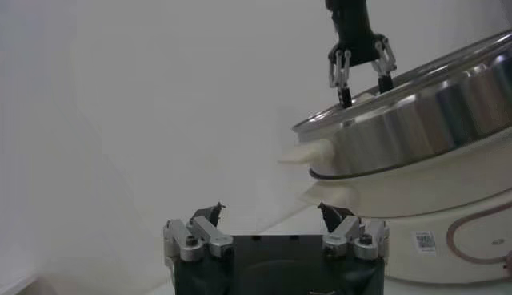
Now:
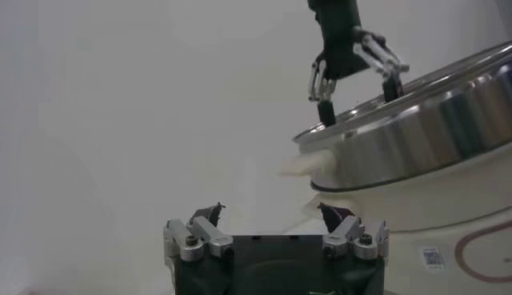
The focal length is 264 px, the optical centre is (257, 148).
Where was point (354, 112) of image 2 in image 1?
[353, 101]
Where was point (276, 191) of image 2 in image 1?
[274, 179]
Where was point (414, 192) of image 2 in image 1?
[409, 179]
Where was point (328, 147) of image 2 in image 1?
[326, 136]
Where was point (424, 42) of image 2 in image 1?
[423, 31]
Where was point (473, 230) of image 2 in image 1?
[464, 215]
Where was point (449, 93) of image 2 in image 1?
[445, 82]
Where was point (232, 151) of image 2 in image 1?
[231, 141]
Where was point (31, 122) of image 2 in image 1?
[29, 111]
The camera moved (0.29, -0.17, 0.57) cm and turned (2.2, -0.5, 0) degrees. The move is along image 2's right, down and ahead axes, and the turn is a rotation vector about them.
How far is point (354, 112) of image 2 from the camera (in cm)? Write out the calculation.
Same point in image 1: (353, 101)
Lens distortion: small
Corrected for the turn = (353, 101) rotated by (-2.2, 0.5, 0) degrees = (355, 111)
Parallax in x = 355 - 354 = 1 px, too small to triangulate
Depth by eye ~ 47.3 cm
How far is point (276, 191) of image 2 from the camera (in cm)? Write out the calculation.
Same point in image 1: (274, 179)
Lens distortion: small
Corrected for the turn = (274, 179) rotated by (-2.2, 0.5, 0) degrees = (276, 189)
Parallax in y = 189 - 191 = -2 px, too small to triangulate
Depth by eye ~ 65.3 cm
